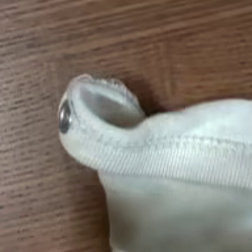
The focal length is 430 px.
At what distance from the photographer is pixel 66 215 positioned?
0.490 feet

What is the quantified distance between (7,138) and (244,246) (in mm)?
87

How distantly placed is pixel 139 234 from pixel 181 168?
2.7 centimetres

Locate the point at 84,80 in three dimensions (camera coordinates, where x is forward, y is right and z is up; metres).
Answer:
(0.140, -0.013, 0.015)

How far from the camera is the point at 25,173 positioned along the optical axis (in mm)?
149

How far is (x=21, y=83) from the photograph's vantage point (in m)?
0.146

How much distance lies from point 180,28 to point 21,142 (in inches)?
2.55

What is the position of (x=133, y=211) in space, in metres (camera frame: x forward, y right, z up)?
(0.144, 0.003, -0.028)

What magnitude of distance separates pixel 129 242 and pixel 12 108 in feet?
0.193

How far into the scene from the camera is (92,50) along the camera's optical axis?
0.143m

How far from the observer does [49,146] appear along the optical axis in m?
0.147

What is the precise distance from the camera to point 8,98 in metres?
0.146

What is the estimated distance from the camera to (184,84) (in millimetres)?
142

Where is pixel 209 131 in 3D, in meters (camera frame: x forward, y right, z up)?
(0.134, 0.027, -0.002)

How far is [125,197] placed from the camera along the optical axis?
5.62 inches

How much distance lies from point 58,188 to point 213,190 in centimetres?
5.2

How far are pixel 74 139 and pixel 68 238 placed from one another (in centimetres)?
3.6

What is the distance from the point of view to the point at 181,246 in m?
0.145
